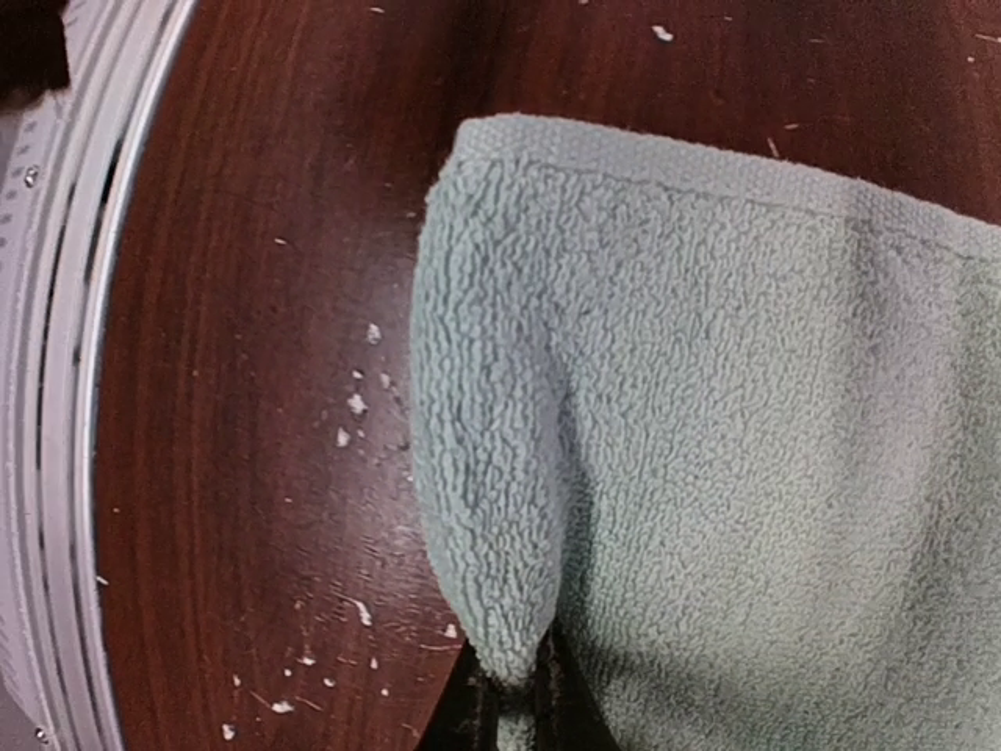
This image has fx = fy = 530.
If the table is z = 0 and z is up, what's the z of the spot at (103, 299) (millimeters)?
0mm
